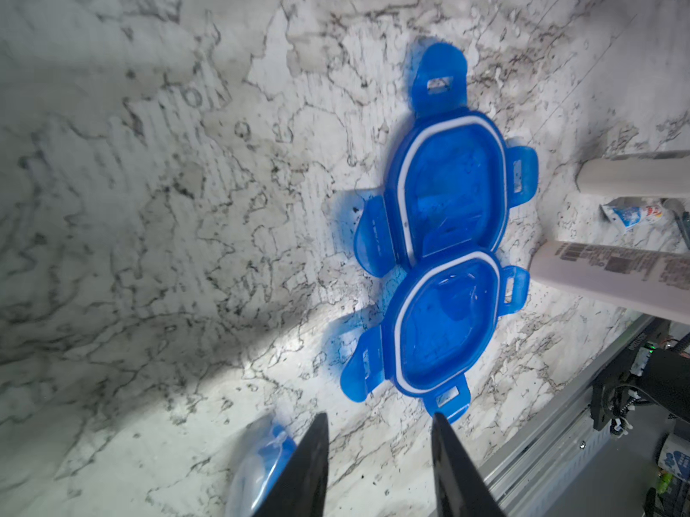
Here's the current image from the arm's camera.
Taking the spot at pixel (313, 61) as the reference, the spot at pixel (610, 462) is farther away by 10.5 in.
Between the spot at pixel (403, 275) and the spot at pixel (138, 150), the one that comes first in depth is the spot at pixel (138, 150).
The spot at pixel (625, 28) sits 7.5 in from the camera.
